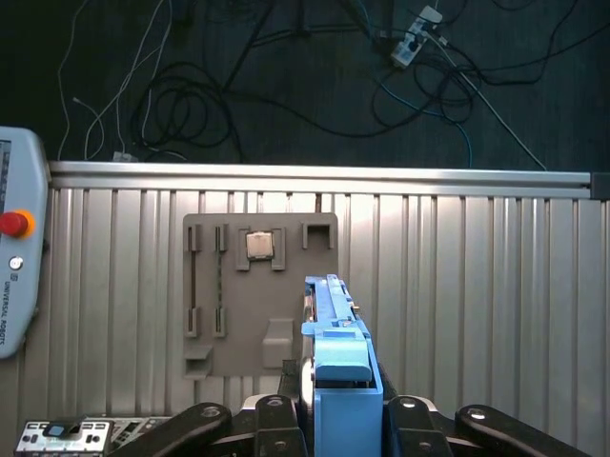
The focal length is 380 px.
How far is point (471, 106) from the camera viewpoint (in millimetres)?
1371

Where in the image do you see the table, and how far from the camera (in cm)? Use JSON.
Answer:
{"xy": [477, 287], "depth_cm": 51.7}

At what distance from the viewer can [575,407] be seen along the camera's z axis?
1.684 ft

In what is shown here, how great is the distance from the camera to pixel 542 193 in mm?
519

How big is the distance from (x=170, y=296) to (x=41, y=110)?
1.26 metres

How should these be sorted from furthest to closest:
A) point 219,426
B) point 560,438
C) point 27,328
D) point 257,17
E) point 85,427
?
point 257,17 > point 560,438 > point 27,328 > point 85,427 > point 219,426

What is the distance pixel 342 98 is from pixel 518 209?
0.97 m

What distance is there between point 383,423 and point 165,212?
0.46 meters

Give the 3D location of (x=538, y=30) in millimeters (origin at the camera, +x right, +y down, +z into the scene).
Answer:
(858, -747, 1373)

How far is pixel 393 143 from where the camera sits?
4.487 ft

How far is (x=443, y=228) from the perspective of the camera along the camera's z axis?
0.52m

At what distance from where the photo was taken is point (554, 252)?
52.0 centimetres

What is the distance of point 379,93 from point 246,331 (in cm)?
112.9

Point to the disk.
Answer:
(331, 308)

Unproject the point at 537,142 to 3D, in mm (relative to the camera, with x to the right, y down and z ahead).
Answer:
(854, -336, 1374)

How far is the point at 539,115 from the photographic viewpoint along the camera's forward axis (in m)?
1.37

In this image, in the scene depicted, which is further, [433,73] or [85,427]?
[433,73]

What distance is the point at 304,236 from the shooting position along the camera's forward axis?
0.47 meters

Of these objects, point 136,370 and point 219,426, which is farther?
point 136,370
